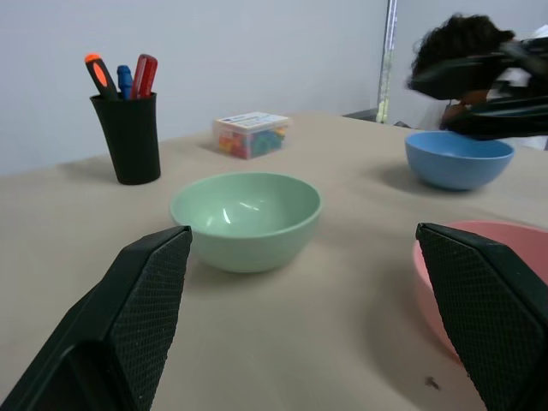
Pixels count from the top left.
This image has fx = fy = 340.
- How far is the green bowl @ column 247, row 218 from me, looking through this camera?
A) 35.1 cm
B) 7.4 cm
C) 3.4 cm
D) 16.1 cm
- A)
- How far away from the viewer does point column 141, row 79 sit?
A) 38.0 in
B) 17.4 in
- B)
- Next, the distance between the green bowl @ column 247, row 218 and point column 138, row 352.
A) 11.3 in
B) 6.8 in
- A)
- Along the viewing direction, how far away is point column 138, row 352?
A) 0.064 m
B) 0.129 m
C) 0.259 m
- A)
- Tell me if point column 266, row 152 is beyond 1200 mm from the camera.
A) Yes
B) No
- B)
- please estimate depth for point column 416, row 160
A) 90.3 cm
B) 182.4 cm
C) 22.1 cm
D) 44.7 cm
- D)
